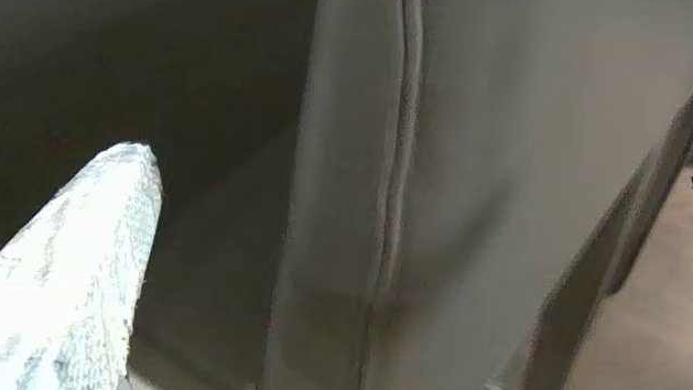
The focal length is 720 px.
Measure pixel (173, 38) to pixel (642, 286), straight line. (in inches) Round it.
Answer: Approximately 34 in
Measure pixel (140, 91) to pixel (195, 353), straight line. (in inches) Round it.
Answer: Approximately 6 in
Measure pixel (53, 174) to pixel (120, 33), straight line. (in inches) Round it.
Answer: Approximately 4 in
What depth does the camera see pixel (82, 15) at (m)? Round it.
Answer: Approximately 0.41 m
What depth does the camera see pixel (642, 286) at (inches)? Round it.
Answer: Approximately 42 in
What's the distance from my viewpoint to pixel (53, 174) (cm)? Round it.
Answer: Approximately 33 cm
